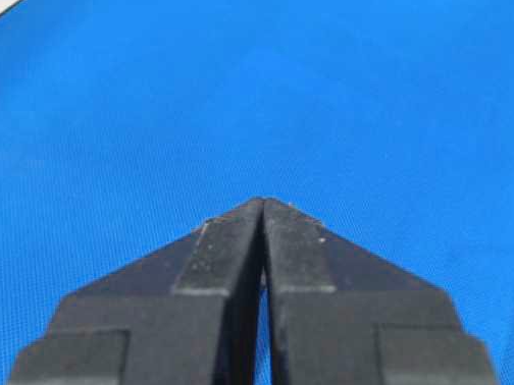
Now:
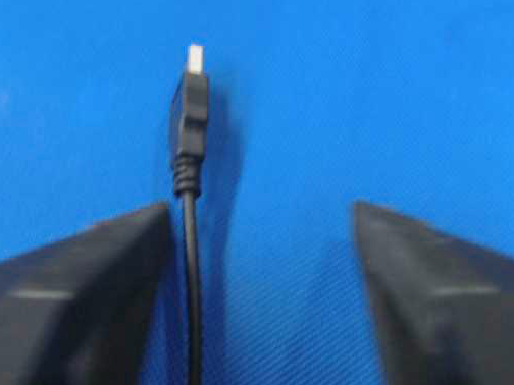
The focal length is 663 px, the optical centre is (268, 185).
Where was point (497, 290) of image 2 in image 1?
on the gripper
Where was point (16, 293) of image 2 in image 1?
on the gripper
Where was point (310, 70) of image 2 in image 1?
hidden
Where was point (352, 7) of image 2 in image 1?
[381, 222]
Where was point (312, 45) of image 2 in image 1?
hidden
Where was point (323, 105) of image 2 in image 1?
hidden
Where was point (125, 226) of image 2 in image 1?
on the gripper
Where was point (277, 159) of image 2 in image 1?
hidden
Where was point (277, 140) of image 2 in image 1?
hidden
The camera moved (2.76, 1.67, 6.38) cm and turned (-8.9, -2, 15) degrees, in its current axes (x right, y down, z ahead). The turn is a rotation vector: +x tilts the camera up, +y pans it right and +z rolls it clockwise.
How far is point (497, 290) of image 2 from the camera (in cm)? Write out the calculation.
Match in image 1: it moves with the camera, so can't triangulate
Estimated depth: about 9.4 cm
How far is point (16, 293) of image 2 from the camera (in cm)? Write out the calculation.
Match in image 1: it moves with the camera, so can't triangulate
Estimated depth: about 9.4 cm
